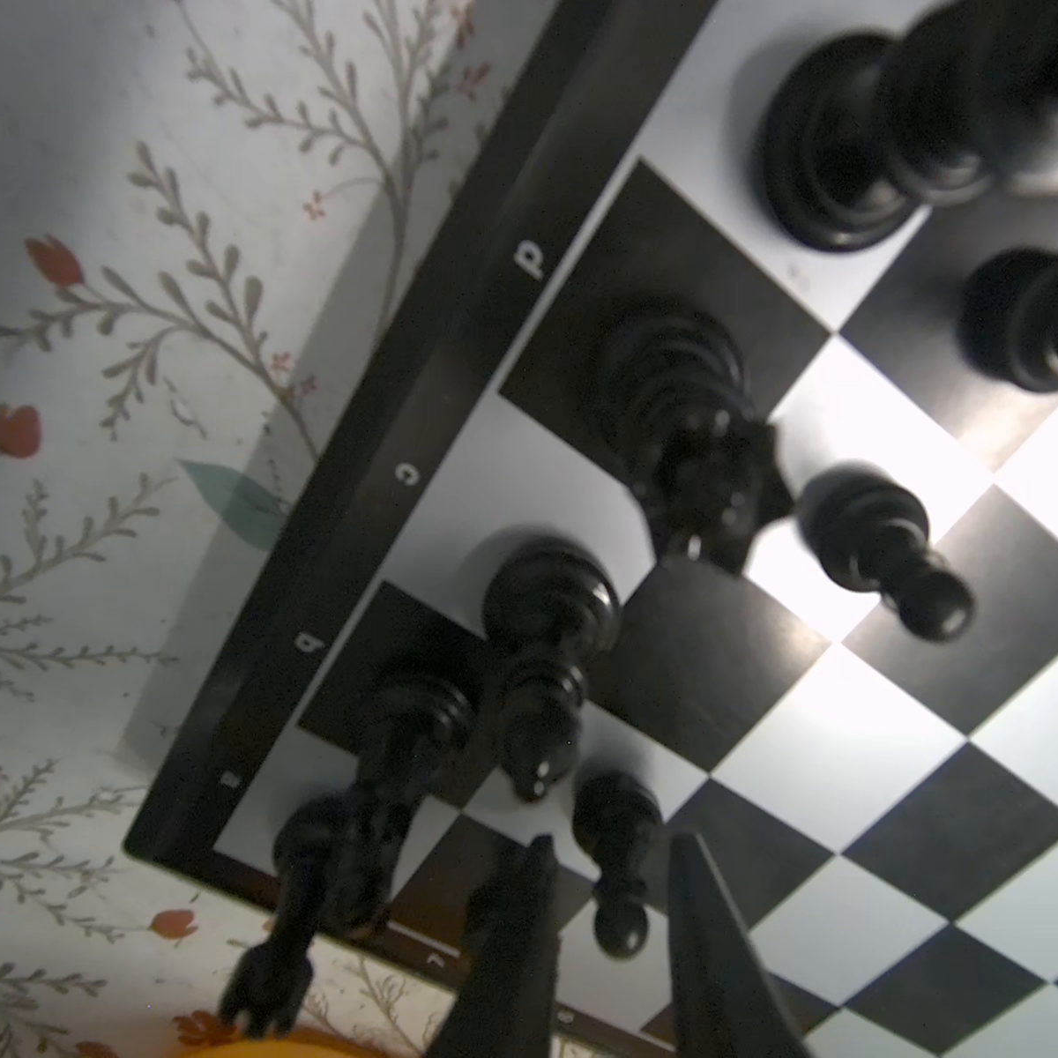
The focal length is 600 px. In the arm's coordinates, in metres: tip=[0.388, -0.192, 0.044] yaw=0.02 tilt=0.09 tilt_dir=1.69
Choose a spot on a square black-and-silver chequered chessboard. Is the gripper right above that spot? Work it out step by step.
Square black-and-silver chequered chessboard: at (718, 659)
Spot straight below the gripper: (606, 873)
Offset right in the picture: about 0.018 m
Offset up in the picture: about 0.029 m
Picture right, in the arm's axes = (cos(yaw), sin(yaw)) = (cos(0.02), sin(0.02)) = (1.000, 0.020)
Picture up, in the arm's axes = (-sin(yaw), cos(yaw)) = (-0.020, 1.000)
Move = offset right * picture right + offset up * picture up = 0.018 * (1.000, 0.020) + 0.029 * (-0.020, 1.000) = (0.017, 0.029) m
Goal = tip + move = (0.388, -0.192) + (0.017, 0.029) = (0.405, -0.163) m
Length of the move = sqrt(0.017^2 + 0.029^2) = 0.034 m
Lined up (within 0.02 m)? 0.034 >= 0.02, so no
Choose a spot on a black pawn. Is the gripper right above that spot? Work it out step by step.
Black pawn: at (618, 871)
Spot straight below the gripper: (606, 873)
Offset right in the picture: about 0.002 m
Offset up in the picture: about 0.001 m
Picture right, in the arm's axes = (cos(yaw), sin(yaw)) = (cos(0.02), sin(0.02)) = (1.000, 0.020)
Picture up, in the arm's axes = (-sin(yaw), cos(yaw)) = (-0.020, 1.000)
Move = offset right * picture right + offset up * picture up = 0.002 * (1.000, 0.020) + 0.001 * (-0.020, 1.000) = (0.002, 0.001) m
Goal = tip + move = (0.388, -0.192) + (0.002, 0.001) = (0.390, -0.191) m
Length of the move = sqrt(0.002^2 + 0.001^2) = 0.002 m
Lined up (within 0.02 m)? 0.002 < 0.02, so yes
